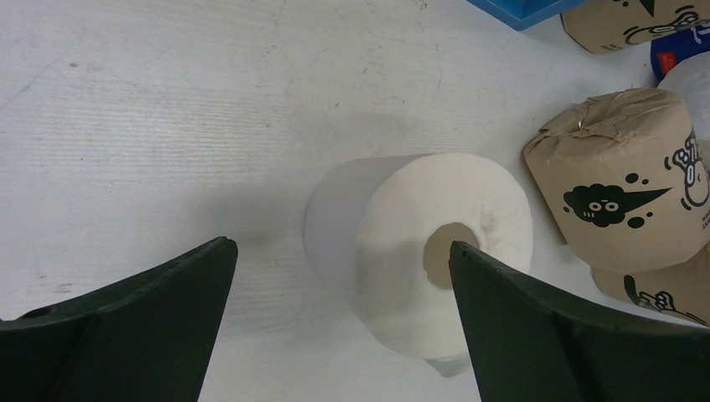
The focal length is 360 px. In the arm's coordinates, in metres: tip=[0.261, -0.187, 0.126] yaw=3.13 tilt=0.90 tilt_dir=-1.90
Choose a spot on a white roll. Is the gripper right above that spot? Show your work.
White roll: pixel (686, 81)
Where the gripper would land: (287, 222)
Offset right in the picture ≈ 0.352 m
Offset up in the picture ≈ 0.123 m
Picture right, in the arm's axes = (cos(yaw), sin(yaw)) = (cos(3.13), sin(3.13)) = (-1.000, 0.012)
Picture up, in the arm's axes = (-sin(yaw), cos(yaw)) = (-0.012, -1.000)
Move = offset right · picture right + offset up · picture up = 0.352 · (-1.000, 0.012) + 0.123 · (-0.012, -1.000) = (-0.353, -0.119) m
New position = tip + move = (0.261, -0.187) + (-0.353, -0.119) = (-0.092, -0.306) m
Distance to move = √((-0.353)² + (-0.119)²) = 0.373 m
Lined up (within 0.02 m)? 0.373 ≥ 0.02, so no
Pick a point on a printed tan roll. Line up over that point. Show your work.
Printed tan roll: pixel (614, 159)
Where the gripper would land: (287, 222)
Offset right in the picture ≈ 0.207 m
Offset up in the picture ≈ 0.045 m
Picture right, in the arm's axes = (cos(yaw), sin(yaw)) = (cos(3.13), sin(3.13)) = (-1.000, 0.012)
Picture up, in the arm's axes = (-sin(yaw), cos(yaw)) = (-0.012, -1.000)
Move = offset right · picture right + offset up · picture up = 0.207 · (-1.000, 0.012) + 0.045 · (-0.012, -1.000) = (-0.208, -0.043) m
New position = tip + move = (0.261, -0.187) + (-0.208, -0.043) = (0.053, -0.230) m
Distance to move = √((-0.208)² + (-0.043)²) = 0.212 m
Lined up before the move (within 0.02 m)? 0.212 ≥ 0.02, so no
